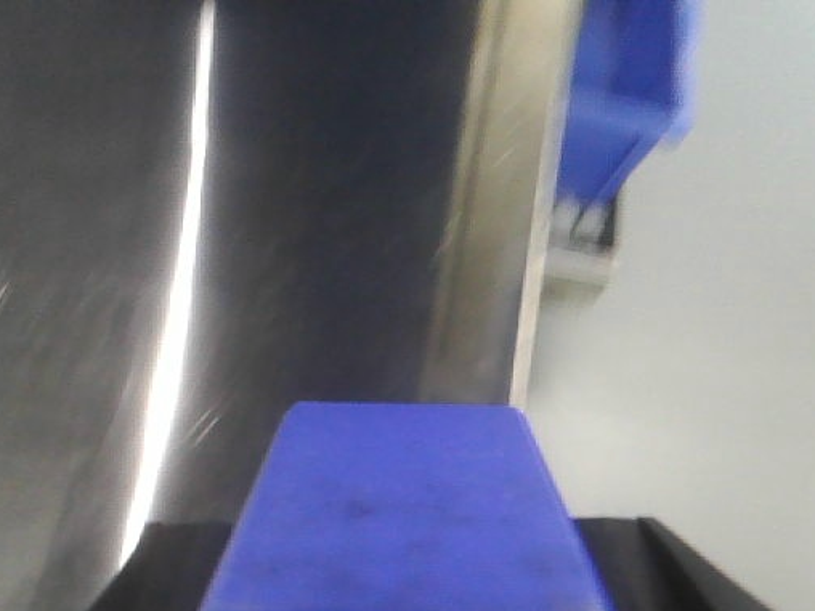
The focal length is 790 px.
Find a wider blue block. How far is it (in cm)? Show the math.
Location: (406, 610)
Edges: (210, 586), (600, 586)
Size in the image = 600 − 210 = 390 px
Real size ≈ 3.9 cm
Distance = focal length × real size ÷ size in the image = 790 × 3.9 ÷ 390 = 7.9 cm
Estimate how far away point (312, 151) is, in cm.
30.1
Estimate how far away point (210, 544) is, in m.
0.10
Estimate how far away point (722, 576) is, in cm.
9.3
